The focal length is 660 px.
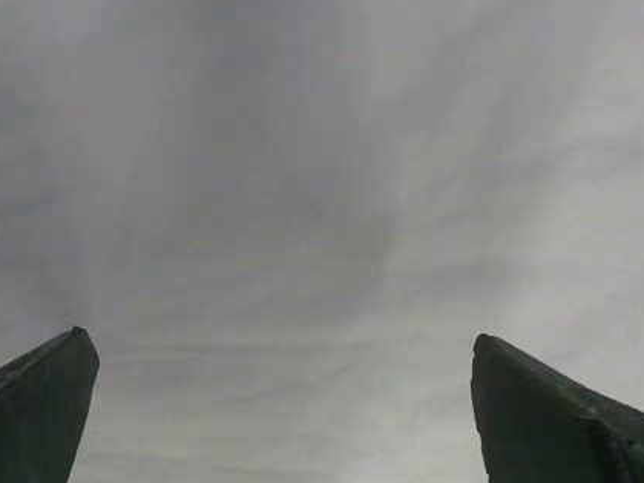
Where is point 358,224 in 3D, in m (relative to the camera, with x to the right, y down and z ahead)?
(0.009, -0.004, 0.174)

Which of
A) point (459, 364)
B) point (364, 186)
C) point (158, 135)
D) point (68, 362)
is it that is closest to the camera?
point (68, 362)

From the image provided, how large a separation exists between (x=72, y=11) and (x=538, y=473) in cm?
12.6

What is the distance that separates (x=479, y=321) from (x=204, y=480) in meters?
0.092

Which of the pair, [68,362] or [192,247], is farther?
[192,247]

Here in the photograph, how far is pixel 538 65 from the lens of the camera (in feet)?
0.576

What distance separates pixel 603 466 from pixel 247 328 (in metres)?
0.102

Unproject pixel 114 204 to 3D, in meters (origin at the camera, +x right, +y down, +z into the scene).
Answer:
(-0.048, -0.008, 0.152)

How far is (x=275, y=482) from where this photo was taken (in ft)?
0.630

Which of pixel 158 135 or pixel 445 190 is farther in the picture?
pixel 445 190

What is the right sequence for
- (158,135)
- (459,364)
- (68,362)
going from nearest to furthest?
(68,362)
(158,135)
(459,364)

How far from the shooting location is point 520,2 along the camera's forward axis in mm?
168

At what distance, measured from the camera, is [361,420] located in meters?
0.195

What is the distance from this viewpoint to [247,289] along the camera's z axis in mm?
169

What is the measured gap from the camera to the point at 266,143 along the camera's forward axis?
159 millimetres

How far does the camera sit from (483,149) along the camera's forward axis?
178mm

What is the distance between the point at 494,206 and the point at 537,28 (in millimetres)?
46

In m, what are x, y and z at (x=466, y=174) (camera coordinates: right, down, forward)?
(0.038, -0.018, 0.179)

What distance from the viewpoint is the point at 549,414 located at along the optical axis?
0.348 feet

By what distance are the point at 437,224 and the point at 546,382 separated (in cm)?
7.4

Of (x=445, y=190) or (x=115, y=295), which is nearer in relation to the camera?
(x=115, y=295)

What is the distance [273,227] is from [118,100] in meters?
0.048

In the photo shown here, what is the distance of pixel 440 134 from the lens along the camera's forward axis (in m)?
0.173
